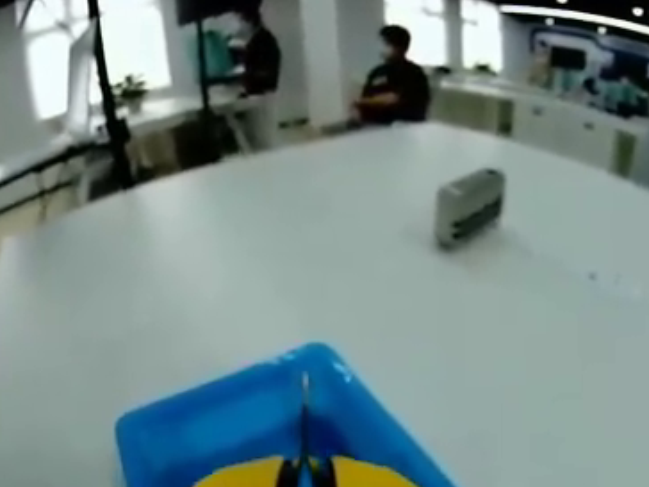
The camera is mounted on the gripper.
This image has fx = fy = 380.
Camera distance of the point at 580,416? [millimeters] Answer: ~195 mm.
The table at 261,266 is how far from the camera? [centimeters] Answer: ~38.2 cm.
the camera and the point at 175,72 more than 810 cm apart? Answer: Nope.
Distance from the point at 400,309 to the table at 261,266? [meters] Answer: ~0.150 m.
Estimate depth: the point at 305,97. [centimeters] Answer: ~440.7 cm.
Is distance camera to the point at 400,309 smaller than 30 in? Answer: Yep.
